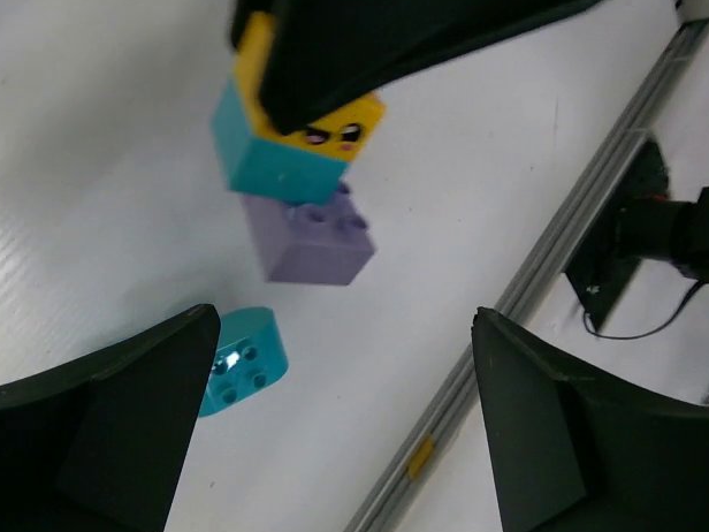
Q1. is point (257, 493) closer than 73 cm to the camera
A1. yes

